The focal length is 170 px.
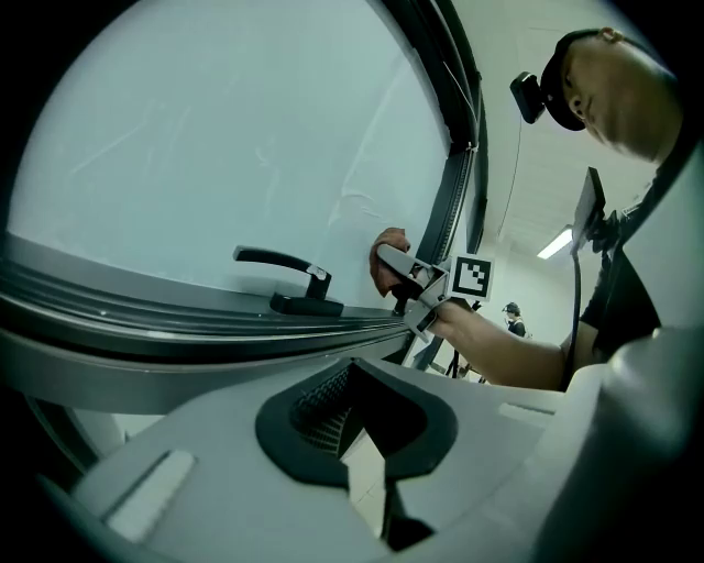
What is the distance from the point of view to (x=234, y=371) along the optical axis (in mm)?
141

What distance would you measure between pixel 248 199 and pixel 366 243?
0.773ft

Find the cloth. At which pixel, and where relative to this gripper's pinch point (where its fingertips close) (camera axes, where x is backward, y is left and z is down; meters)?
(381, 276), offset (-0.179, -0.043, -0.059)

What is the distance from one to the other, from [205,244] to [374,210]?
0.962 ft

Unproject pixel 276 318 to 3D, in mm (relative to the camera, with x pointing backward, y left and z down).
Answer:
(-175, 85, 43)

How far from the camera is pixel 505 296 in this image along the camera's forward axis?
2.631 m

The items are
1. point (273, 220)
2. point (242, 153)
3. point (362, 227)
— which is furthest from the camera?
point (362, 227)

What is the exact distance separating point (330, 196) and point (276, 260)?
137mm

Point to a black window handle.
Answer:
(276, 258)

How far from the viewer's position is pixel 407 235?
18.40 inches

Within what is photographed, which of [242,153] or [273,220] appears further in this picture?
[273,220]

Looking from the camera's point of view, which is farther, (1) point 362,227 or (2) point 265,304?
(1) point 362,227

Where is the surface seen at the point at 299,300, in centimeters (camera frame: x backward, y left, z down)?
(-20.2, 6.6, 2.6)

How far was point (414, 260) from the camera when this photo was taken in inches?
10.00

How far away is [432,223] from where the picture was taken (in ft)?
1.771

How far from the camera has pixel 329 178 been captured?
226 millimetres

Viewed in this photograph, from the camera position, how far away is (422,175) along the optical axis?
42.8 centimetres

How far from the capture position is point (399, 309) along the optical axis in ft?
1.837

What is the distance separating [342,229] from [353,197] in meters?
0.060
